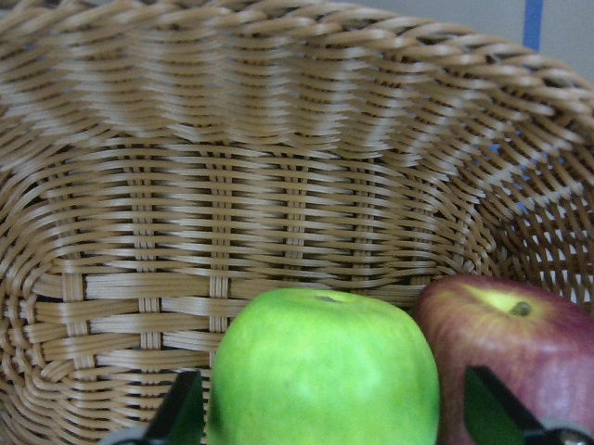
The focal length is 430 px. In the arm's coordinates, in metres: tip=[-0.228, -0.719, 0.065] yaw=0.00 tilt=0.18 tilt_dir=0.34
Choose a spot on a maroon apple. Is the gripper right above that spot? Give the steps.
Maroon apple: at (514, 328)
Going straight down, the gripper lands at: (330, 377)
Gap right in the image ≈ 0.064 m
Gap up in the image ≈ 0.019 m
Image right, in the arm's axes = (cos(yaw), sin(yaw)) = (cos(0.00), sin(0.00)) = (1.000, 0.000)
Image up, in the arm's axes = (-sin(yaw), cos(yaw)) = (0.000, 1.000)
Move = gap right * image right + gap up * image up = 0.064 * (1.000, 0.000) + 0.019 * (0.000, 1.000) = (0.064, 0.019) m
Goal = tip + move = (-0.228, -0.719) + (0.064, 0.019) = (-0.164, -0.700) m
Length of the move = sqrt(0.064^2 + 0.019^2) = 0.067 m
Lined up (within 0.02 m)? 0.067 >= 0.02, so no
